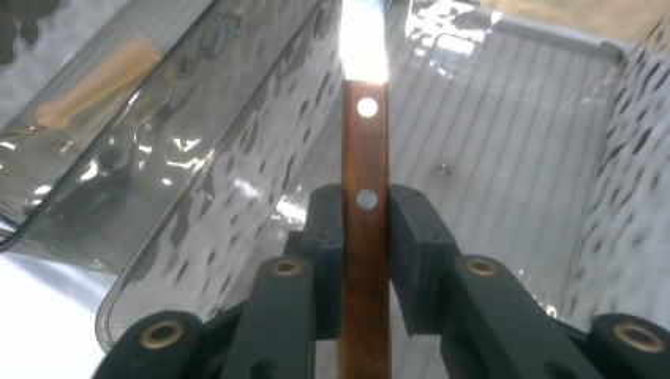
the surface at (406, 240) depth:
7.4 cm
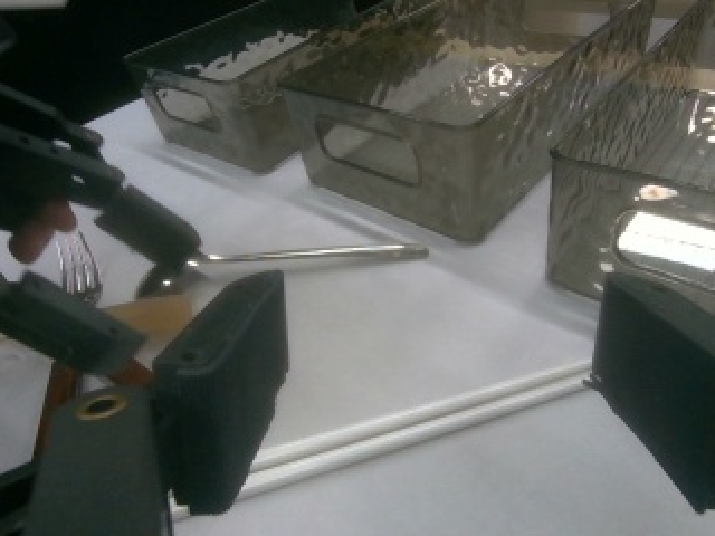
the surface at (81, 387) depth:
25.8 cm
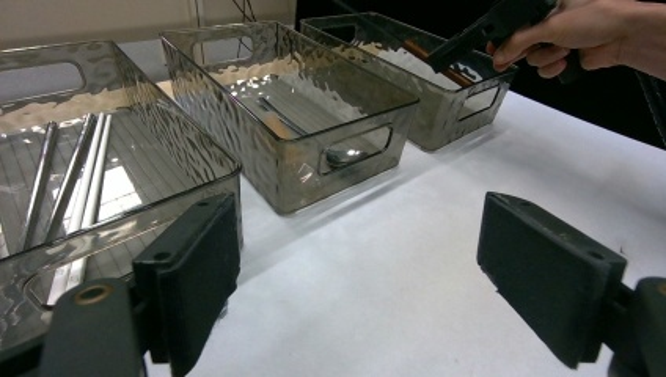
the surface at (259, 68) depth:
48.1 cm
